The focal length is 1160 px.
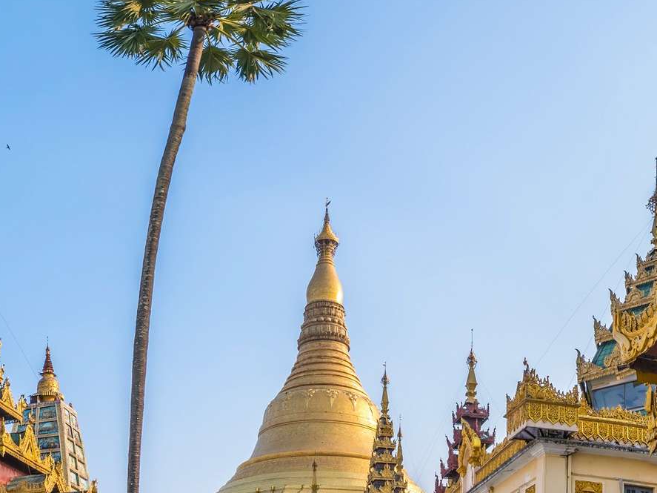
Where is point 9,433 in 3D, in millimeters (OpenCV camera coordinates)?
(-11905, 6952, 42629)

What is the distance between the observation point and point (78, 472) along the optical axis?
6900 centimetres

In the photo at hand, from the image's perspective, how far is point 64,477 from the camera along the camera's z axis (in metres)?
58.3

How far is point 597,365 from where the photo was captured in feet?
131

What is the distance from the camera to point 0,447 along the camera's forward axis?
4092 centimetres

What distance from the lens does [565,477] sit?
27.7 metres

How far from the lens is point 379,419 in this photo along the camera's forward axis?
69754mm

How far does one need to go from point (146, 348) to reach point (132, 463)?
2.33 m

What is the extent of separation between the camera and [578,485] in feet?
91.2

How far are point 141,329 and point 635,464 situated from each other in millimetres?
13275

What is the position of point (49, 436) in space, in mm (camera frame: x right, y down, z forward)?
(-15465, 10489, 63323)

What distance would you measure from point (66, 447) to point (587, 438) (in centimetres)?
4349

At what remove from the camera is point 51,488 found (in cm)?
4179

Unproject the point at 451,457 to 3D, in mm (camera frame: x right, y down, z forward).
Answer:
(5588, 9553, 52079)

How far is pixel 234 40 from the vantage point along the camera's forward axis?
80.4ft
